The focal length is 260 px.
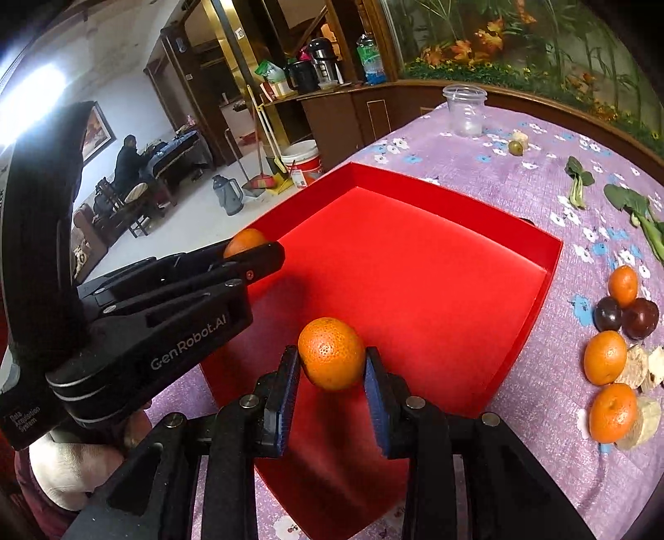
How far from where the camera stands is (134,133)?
276.6 centimetres

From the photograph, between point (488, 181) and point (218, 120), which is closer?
point (488, 181)

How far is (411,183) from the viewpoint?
0.720ft

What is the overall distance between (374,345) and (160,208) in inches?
144.71

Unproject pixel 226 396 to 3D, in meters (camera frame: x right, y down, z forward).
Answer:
(-0.065, 0.069, 0.142)

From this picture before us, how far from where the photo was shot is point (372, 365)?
0.10m

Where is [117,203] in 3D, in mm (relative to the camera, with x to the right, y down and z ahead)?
(-2599, -1021, 2207)

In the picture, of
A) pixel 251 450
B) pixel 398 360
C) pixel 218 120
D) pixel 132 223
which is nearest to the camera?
pixel 251 450

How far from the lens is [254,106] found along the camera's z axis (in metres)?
1.59

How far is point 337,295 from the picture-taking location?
7.59 inches

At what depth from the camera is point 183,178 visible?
10.797 ft

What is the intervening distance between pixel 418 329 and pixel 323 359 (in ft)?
0.26

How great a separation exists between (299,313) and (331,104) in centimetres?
149.3

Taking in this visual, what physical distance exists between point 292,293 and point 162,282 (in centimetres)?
10.3

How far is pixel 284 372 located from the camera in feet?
0.32

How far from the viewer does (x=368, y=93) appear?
3.568 ft

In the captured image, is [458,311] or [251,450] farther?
[458,311]
